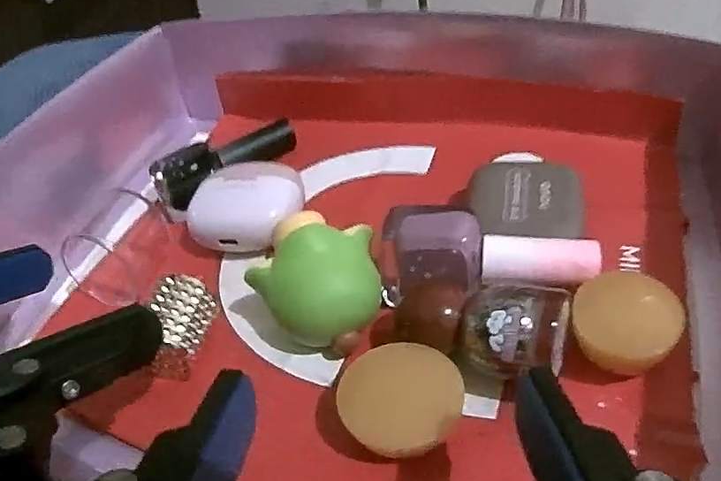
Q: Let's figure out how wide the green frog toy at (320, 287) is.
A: 4.1 centimeters
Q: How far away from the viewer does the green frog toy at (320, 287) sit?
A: 17.3 centimeters
